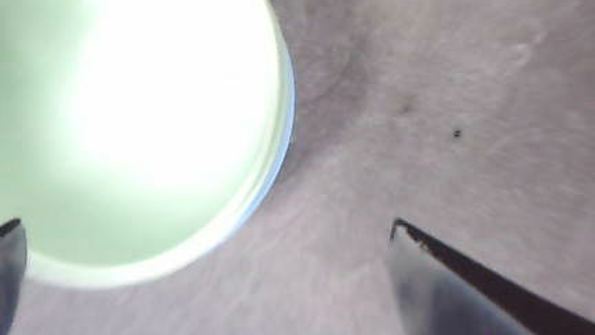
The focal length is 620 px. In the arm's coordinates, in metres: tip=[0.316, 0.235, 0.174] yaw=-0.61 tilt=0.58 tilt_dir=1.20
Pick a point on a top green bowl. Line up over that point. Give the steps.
Top green bowl: pixel (108, 82)
Going straight down, the gripper lands at: (259, 235)
Gap right in the image ≈ -0.069 m
Gap up in the image ≈ 0.070 m
Image right, in the arm's axes = (cos(yaw), sin(yaw)) = (cos(-0.61), sin(-0.61)) = (0.820, -0.573)
Image up, in the arm's axes = (-sin(yaw), cos(yaw)) = (0.573, 0.820)
Move = gap right · image right + gap up · image up = -0.069 · (0.820, -0.573) + 0.070 · (0.573, 0.820) = (-0.016, 0.097) m
Target = tip + move = (0.316, 0.235) + (-0.016, 0.097) = (0.300, 0.332) m
Distance to move = √((-0.016)² + 0.097²) = 0.098 m
Lined up to begin with (within 0.02 m)? 0.098 ≥ 0.02, so no
